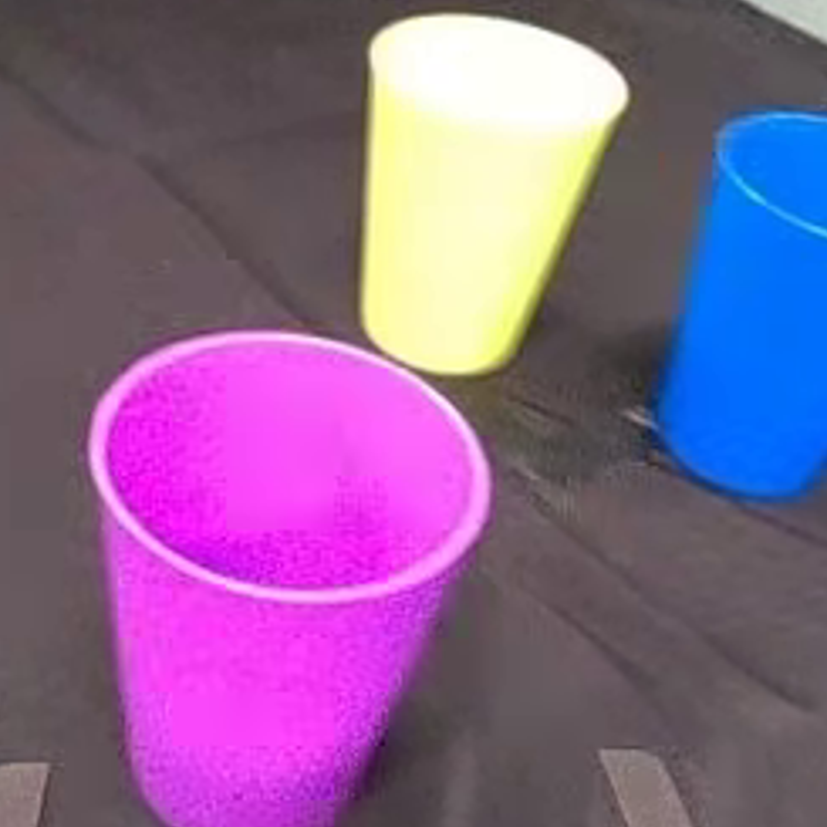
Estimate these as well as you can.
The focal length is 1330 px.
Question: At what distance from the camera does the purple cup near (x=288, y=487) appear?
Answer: About 9.7 inches

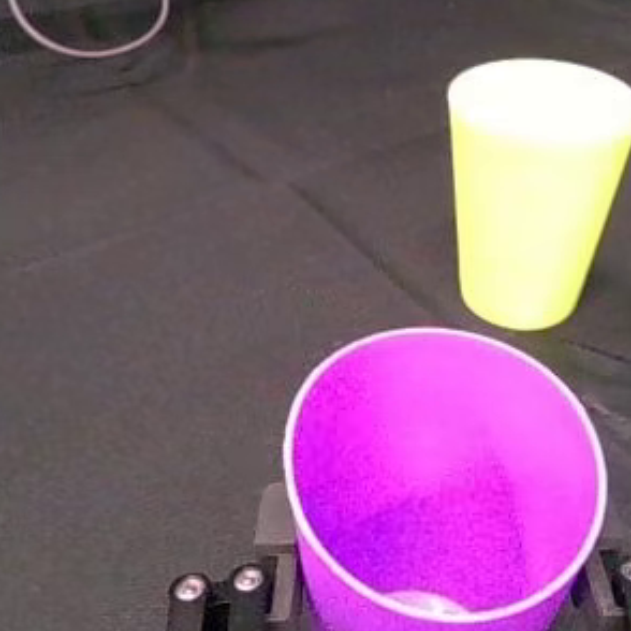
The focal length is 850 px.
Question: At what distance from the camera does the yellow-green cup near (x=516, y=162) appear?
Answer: About 10.3 inches

